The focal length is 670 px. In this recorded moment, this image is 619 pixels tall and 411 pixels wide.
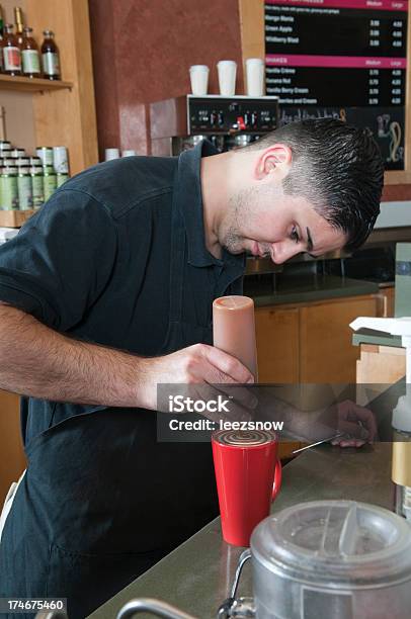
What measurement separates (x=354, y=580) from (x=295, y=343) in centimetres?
259

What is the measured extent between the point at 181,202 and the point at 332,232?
0.28 meters

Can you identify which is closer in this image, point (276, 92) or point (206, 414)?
point (206, 414)

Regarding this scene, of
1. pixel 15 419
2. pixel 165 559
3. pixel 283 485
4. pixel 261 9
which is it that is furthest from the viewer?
pixel 261 9

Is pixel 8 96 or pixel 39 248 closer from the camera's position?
pixel 39 248

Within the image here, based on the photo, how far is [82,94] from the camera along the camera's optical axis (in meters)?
2.73

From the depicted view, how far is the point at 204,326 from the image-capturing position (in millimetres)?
1250

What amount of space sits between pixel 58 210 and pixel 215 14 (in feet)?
8.18

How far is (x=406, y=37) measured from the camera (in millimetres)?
3701

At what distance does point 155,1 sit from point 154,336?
2332 millimetres

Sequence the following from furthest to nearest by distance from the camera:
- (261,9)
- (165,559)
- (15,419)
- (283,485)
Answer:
(261,9)
(15,419)
(283,485)
(165,559)

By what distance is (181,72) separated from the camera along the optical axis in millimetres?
3150

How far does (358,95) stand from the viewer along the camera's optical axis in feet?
11.8

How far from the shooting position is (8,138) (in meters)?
2.90

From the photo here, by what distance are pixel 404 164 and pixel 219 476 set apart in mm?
3337

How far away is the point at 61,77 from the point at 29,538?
2104mm

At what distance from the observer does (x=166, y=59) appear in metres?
3.10

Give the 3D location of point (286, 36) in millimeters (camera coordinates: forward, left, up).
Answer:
(3352, -409, 1368)

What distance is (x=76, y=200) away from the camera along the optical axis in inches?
42.8

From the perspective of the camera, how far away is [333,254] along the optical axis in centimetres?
325

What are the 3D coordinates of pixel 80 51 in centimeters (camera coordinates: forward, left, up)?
(269, 50, 104)

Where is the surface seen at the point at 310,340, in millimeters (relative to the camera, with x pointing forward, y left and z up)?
(3086, -484, -143)
